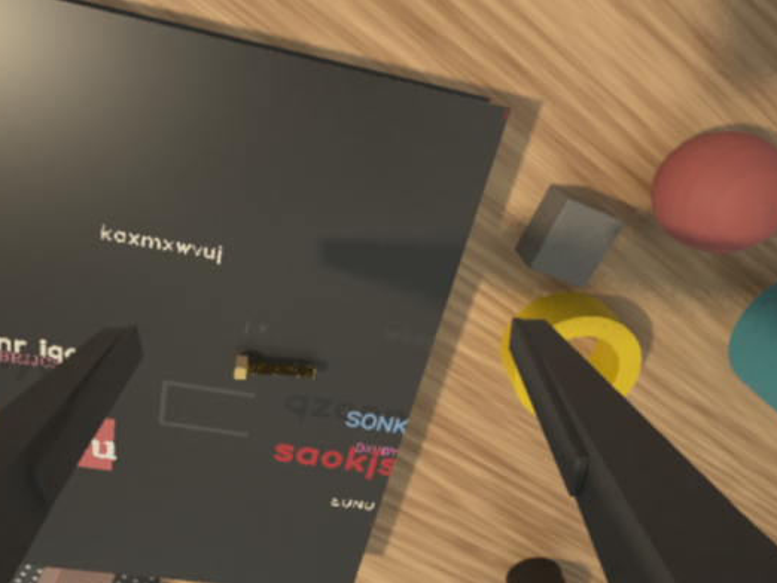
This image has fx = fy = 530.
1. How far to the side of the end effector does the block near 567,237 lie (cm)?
right 7.8
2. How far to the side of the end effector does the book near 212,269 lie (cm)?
left 4.1
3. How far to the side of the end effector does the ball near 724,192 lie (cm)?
right 11.6
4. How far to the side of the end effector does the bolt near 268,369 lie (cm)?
left 2.4
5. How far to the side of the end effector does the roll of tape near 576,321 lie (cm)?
right 8.6
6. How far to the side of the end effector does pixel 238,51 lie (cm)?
left 2.6
